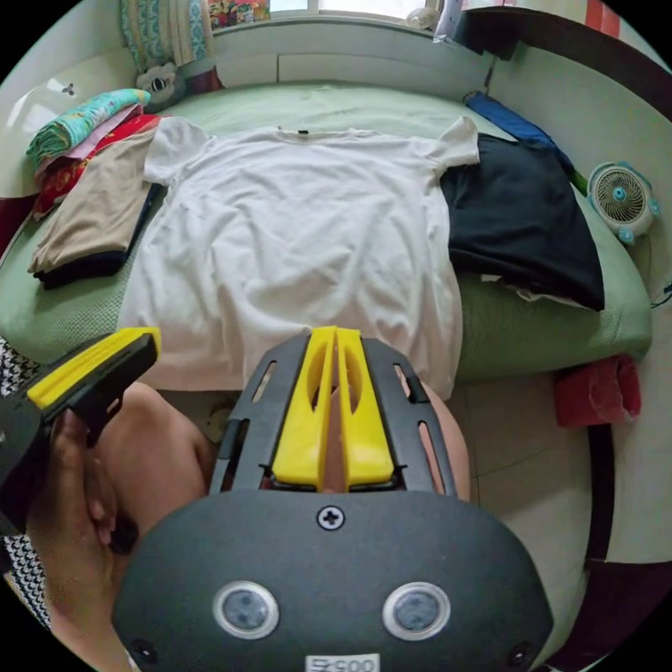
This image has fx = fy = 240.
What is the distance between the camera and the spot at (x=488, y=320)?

Approx. 10.2 inches.

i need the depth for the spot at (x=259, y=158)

Approx. 14.9 inches.

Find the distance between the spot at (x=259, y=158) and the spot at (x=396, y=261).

Approx. 14.1 inches.

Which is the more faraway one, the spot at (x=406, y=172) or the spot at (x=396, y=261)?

The spot at (x=406, y=172).

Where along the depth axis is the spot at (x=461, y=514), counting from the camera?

Approx. 1.7 inches.

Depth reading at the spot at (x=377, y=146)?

Approx. 15.4 inches.

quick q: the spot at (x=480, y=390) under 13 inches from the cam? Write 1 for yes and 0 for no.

0

